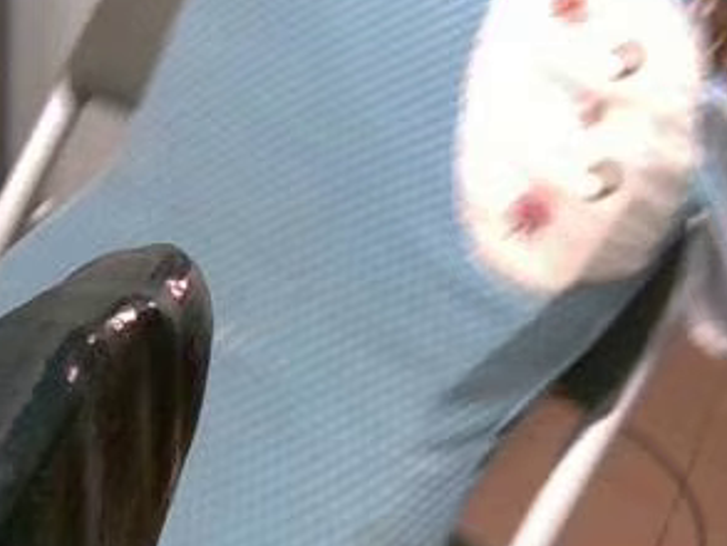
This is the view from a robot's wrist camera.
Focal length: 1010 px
Input: Distance of the surface at (388, 371) from the lens?
Output: ~450 mm
Input: The folding chair at (375, 366) is how far from the camera?
Output: ~450 mm
Input: farther from camera: the surface at (48, 348) or the surface at (274, 304)?
Output: the surface at (274, 304)
Input: The surface at (274, 304) is how far from the folding chair at (375, 366)?
Output: ~57 mm
Input: The surface at (398, 13) from the surface at (616, 269), distance?
Output: ~156 mm
Input: If I'm looking through this camera, how far away is the surface at (480, 331)?
Output: ~448 mm
Input: Estimate the real-world distance between the surface at (480, 331) and the surface at (440, 286).
Output: ~28 mm
Input: Looking at this photo, what's the depth of the surface at (398, 13)?
Output: ~468 mm
